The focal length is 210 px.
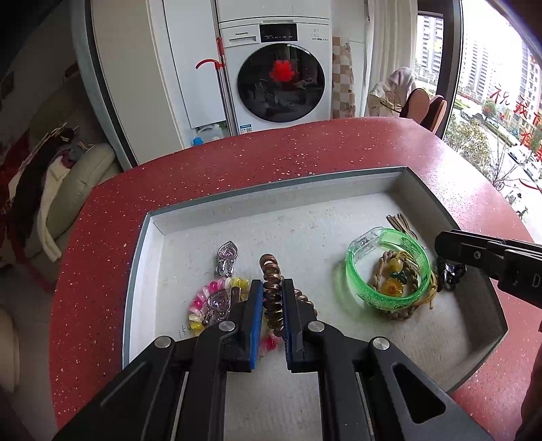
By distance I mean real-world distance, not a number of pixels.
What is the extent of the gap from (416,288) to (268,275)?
0.121 metres

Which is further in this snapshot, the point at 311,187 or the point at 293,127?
the point at 293,127

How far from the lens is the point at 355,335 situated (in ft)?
0.420

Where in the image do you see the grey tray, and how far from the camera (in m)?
(237, 204), 0.195 m

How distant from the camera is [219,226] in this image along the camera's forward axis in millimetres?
204

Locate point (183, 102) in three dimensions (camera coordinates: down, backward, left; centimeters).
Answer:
(-71.8, -92.0, 49.9)

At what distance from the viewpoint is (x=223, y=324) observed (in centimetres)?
7.9

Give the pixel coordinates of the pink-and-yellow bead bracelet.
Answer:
(203, 299)

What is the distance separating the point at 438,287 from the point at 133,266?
0.255 meters

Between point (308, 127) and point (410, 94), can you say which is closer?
point (308, 127)

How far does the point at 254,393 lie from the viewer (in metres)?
0.109

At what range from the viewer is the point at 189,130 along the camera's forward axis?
41.25 inches

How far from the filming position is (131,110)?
0.629m

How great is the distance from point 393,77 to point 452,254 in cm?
101.6

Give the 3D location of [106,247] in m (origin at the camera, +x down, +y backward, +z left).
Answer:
(0.020, -0.205, 0.213)

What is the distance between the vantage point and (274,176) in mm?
254

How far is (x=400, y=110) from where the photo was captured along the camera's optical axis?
2.316ft

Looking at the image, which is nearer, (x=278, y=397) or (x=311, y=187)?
(x=278, y=397)

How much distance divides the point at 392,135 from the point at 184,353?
0.434 m
